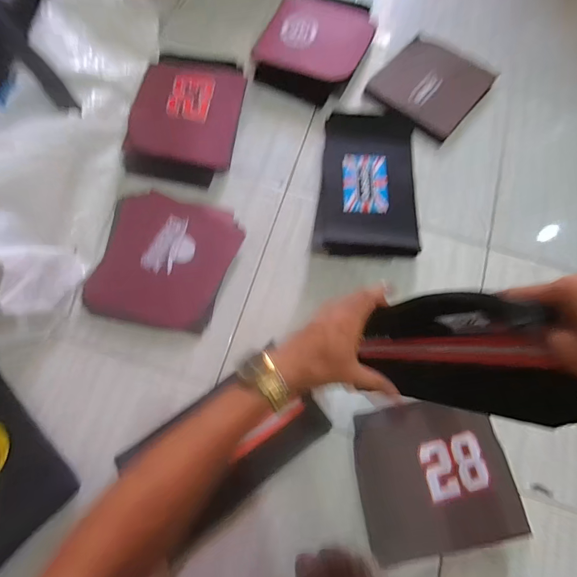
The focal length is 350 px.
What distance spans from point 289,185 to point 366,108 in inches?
10.10

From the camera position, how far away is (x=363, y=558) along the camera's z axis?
511mm

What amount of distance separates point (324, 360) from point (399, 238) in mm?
385

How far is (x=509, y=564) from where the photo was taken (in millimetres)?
525

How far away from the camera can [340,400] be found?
0.57 m

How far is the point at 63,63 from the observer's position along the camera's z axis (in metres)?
0.60

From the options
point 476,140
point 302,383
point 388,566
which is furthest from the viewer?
point 476,140

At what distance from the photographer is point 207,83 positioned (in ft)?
2.36

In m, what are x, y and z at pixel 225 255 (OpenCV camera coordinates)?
(-0.116, -0.061, 0.631)

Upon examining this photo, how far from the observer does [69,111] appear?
0.60 m

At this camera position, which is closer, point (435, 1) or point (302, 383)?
point (302, 383)

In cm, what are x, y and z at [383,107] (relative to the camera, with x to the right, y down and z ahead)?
(20.7, -39.4, 76.4)

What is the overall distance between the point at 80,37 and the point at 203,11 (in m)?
0.39

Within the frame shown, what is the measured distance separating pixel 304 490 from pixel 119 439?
0.30 m

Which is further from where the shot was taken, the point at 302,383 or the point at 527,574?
the point at 527,574

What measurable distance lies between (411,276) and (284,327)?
0.25 meters

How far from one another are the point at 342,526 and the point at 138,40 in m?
0.96

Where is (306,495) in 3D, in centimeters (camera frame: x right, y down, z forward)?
(2.7, 31.3, 52.8)

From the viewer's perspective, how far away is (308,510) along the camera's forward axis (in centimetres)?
52.1

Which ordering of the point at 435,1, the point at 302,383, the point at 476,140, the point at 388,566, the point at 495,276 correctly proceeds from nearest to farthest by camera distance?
the point at 302,383, the point at 388,566, the point at 495,276, the point at 476,140, the point at 435,1

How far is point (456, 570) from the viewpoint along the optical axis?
0.52 m

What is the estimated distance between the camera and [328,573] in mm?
493

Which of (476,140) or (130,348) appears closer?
(130,348)
